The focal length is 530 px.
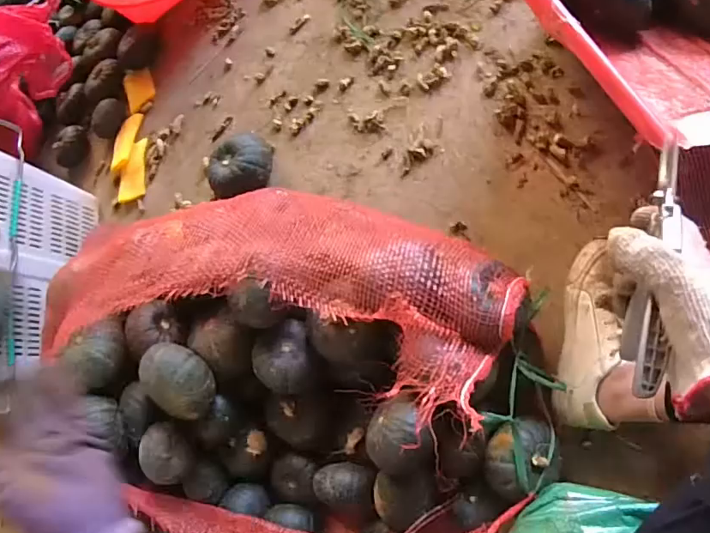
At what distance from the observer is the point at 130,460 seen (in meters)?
0.66

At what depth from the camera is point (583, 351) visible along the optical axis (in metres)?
0.55

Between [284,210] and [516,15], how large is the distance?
1.527 ft

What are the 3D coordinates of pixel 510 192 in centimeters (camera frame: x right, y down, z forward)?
(20.7, -10.4, 69.5)

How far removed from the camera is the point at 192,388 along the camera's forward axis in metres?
0.61

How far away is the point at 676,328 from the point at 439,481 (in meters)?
0.42

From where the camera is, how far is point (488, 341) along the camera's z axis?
534 mm

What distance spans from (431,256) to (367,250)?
0.233ft

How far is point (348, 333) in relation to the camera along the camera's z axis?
602 mm

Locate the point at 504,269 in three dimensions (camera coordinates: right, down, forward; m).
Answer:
(0.161, 0.002, 0.554)

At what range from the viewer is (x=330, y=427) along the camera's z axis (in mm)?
697

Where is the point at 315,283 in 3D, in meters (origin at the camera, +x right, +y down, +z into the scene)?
(-0.044, 0.019, 0.592)

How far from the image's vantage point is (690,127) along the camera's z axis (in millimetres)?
429

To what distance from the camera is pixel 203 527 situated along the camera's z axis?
25.95 inches

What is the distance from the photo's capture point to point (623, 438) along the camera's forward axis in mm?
576

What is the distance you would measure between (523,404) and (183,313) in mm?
487
